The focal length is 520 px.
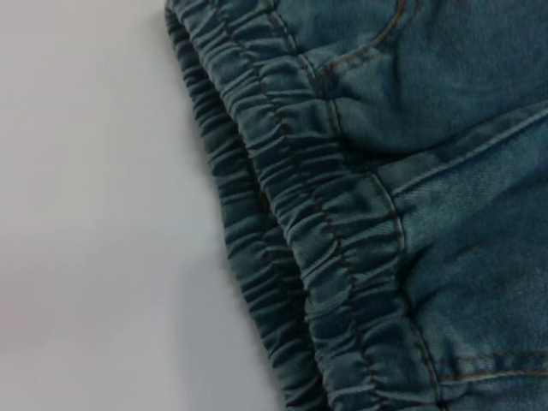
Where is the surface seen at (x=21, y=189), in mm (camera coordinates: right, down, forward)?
(-104, -8, 222)

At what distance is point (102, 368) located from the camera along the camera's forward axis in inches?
7.99

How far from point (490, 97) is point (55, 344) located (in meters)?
0.202

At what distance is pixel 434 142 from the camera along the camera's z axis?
208 mm

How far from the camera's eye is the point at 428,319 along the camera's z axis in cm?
19.4

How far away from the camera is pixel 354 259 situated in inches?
7.59

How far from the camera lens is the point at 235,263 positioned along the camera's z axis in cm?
20.6

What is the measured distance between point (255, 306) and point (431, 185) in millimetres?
82

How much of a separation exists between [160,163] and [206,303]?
62mm

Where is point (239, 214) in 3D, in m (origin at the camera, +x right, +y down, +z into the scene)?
(-0.012, 0.003, 0.209)

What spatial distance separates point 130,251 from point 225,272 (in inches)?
1.58

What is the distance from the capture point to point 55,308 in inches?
8.21

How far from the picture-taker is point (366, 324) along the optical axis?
19.4cm

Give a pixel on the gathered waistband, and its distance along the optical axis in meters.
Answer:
(325, 240), 0.193 meters

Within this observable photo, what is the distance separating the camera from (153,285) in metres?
0.210
